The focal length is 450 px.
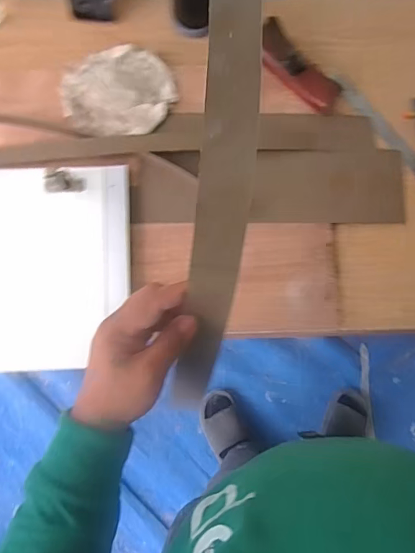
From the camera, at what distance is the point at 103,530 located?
360 mm

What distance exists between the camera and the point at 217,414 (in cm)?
125.7

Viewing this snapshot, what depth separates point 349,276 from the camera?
749 mm

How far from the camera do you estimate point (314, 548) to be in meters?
0.245

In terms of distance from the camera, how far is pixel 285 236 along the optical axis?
73.9cm

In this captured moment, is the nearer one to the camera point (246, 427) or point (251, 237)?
point (251, 237)

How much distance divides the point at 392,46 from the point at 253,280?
19.37 inches

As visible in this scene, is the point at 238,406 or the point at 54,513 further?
the point at 238,406

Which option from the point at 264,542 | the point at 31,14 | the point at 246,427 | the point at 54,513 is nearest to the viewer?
the point at 264,542

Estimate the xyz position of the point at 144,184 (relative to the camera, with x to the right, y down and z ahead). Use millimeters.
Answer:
(-105, -153, 763)

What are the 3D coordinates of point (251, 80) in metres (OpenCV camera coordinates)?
(0.033, -0.143, 0.342)

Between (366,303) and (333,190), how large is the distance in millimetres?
192

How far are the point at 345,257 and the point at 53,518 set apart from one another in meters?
0.586

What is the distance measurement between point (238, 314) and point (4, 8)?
2.174 feet

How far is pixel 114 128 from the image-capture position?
0.757m

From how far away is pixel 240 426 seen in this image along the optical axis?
1.267 metres

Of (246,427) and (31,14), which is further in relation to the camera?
(246,427)

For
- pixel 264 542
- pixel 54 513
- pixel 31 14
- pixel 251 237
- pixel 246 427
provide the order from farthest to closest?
pixel 246 427 > pixel 31 14 > pixel 251 237 > pixel 54 513 > pixel 264 542

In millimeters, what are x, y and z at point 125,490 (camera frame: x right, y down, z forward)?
(-228, 600, 1231)

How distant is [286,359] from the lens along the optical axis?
1.295m

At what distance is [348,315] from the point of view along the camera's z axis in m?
0.729

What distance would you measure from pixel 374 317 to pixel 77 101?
59.7 cm

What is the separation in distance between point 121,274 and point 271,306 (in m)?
0.247
